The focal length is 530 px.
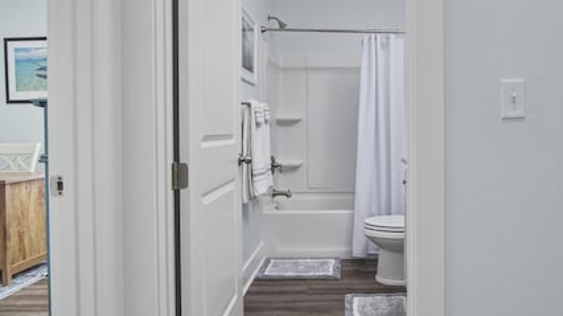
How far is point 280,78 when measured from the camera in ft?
15.8

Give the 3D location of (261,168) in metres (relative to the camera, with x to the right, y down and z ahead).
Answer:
(-0.13, 0.07, 3.57)

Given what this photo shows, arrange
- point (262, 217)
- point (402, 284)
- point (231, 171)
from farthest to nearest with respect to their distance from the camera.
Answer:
point (262, 217) > point (402, 284) > point (231, 171)

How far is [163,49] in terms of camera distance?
1.60 metres

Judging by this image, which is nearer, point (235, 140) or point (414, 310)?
point (414, 310)

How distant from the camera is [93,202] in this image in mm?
1489

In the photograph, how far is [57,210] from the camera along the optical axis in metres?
1.50

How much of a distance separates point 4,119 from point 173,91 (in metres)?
4.46

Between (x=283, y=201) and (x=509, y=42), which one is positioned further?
(x=283, y=201)

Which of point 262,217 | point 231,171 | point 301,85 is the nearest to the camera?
point 231,171

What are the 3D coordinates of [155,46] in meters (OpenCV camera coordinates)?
(-0.36, -0.32, 1.56)

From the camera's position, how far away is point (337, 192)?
4.87m

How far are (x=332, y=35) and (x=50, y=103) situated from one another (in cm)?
361

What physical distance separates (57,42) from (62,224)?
0.49 m

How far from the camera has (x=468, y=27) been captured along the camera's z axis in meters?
1.33

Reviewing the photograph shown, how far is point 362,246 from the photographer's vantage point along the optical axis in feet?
13.1

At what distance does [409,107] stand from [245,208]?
2159 millimetres

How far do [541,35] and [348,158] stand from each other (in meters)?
3.54

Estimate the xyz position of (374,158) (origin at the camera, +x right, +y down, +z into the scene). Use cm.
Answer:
(74, 0, 415)

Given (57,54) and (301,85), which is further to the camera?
(301,85)

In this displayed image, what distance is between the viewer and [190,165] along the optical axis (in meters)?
1.73

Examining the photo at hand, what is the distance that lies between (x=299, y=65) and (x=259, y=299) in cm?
235

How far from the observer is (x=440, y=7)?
4.34 ft
